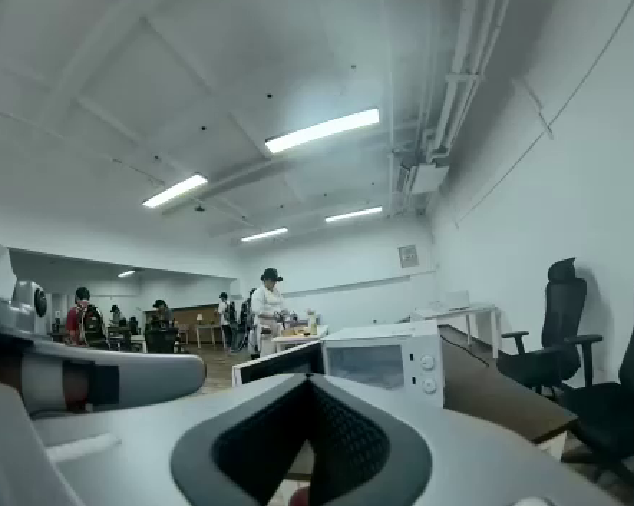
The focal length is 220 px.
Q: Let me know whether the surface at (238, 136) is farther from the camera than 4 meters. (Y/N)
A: N
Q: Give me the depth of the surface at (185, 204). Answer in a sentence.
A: Its depth is about 4.2 meters.
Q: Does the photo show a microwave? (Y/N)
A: Y
